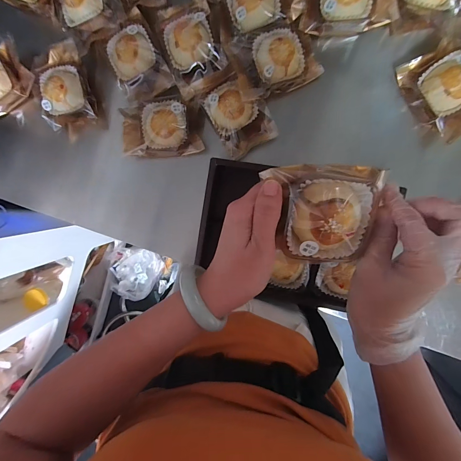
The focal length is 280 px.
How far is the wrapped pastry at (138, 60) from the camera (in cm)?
40.2
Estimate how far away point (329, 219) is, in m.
0.212
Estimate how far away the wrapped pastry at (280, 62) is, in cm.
37.3
